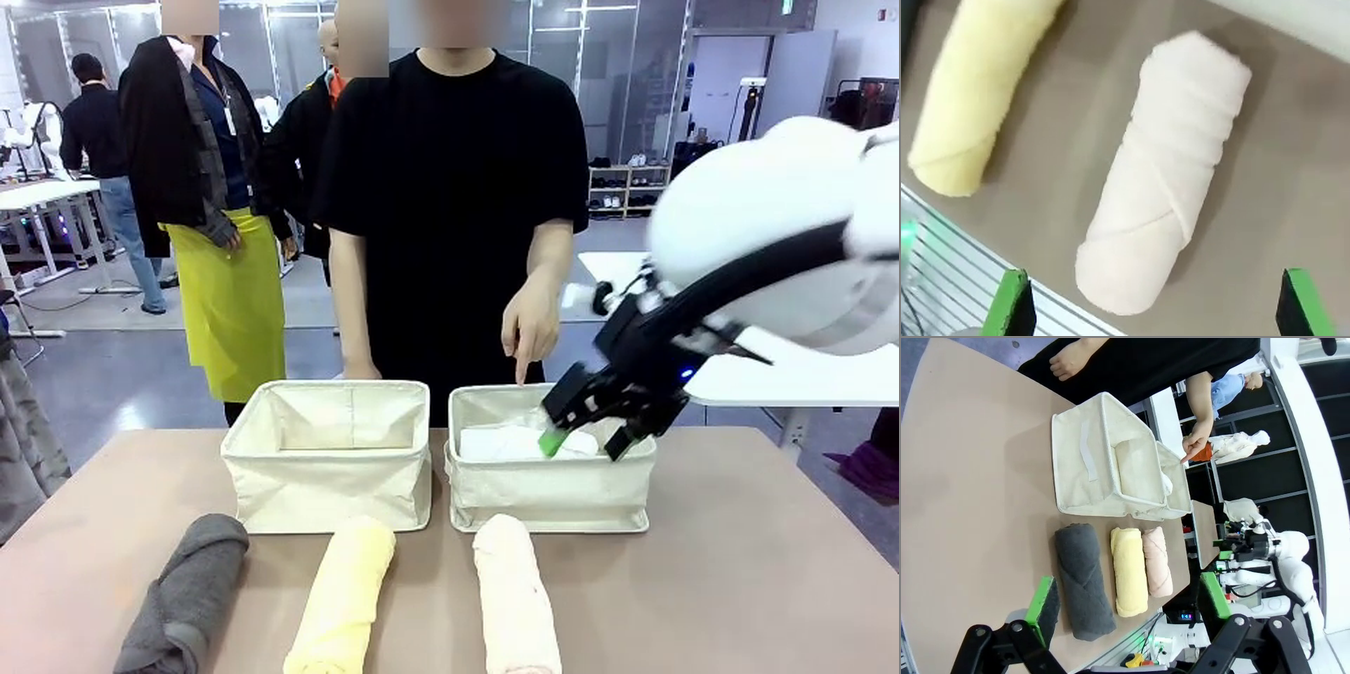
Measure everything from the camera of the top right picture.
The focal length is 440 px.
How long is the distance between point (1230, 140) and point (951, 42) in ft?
0.83

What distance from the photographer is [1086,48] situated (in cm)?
38.0

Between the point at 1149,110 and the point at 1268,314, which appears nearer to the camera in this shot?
the point at 1149,110

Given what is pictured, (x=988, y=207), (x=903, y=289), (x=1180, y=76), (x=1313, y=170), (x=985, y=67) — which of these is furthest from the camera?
(x=903, y=289)

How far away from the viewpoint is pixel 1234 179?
0.34m

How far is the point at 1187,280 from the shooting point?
14.51 inches

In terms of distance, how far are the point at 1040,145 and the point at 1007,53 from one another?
9.4 cm

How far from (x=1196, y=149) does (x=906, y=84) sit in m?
0.37

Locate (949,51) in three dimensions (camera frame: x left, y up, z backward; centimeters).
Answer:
(15.3, 10.0, -35.1)

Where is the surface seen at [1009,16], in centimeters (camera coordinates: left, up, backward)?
(9.8, 12.5, -34.1)

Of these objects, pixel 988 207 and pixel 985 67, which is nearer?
pixel 985 67

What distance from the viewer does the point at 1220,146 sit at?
0.31 meters

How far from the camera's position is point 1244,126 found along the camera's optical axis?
33.5cm

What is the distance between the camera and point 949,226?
667 mm

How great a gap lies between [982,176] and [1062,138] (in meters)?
0.11

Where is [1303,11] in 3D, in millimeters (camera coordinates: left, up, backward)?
(-104, 94, -233)

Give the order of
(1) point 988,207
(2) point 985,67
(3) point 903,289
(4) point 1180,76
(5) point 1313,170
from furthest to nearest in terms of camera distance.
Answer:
1. (3) point 903,289
2. (1) point 988,207
3. (2) point 985,67
4. (5) point 1313,170
5. (4) point 1180,76

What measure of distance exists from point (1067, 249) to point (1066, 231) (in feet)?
0.06

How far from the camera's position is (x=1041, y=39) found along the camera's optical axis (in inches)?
15.58

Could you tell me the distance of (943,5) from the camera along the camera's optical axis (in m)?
0.44

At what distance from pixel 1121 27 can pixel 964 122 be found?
0.16 meters

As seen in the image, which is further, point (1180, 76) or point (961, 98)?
point (961, 98)

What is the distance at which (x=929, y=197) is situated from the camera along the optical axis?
47.8 cm
